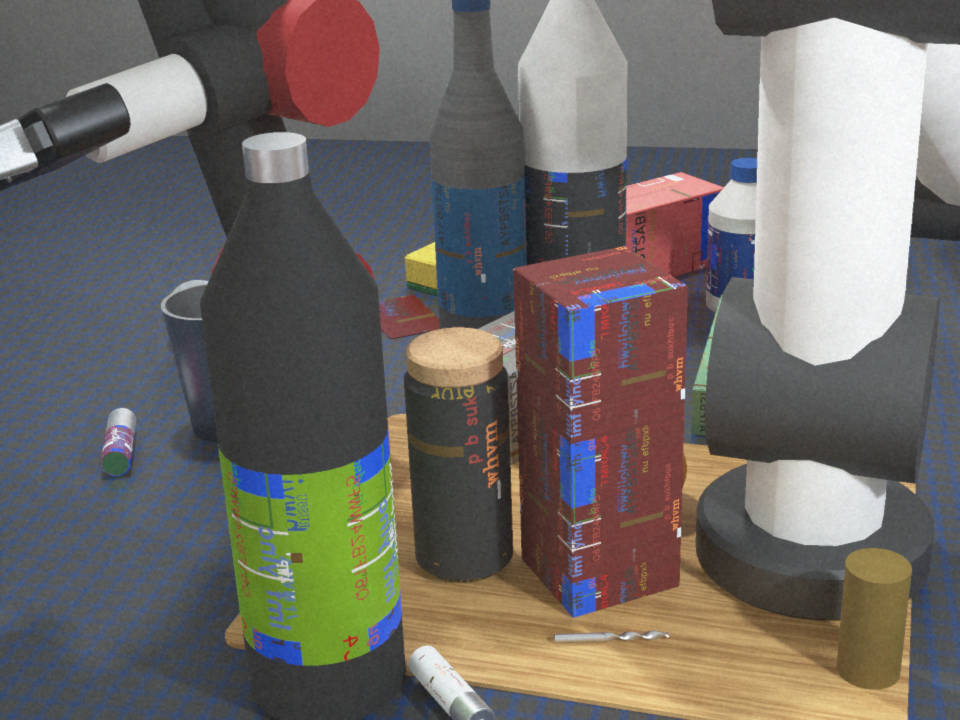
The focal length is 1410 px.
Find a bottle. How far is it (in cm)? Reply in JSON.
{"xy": [304, 448], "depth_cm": 68.7}
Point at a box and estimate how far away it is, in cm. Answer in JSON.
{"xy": [600, 426], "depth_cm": 79.2}
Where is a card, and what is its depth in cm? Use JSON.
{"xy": [406, 317], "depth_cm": 126.6}
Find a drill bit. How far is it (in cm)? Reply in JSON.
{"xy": [606, 636], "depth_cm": 81.5}
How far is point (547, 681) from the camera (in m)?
0.786
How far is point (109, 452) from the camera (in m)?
1.013
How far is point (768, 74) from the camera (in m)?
0.731
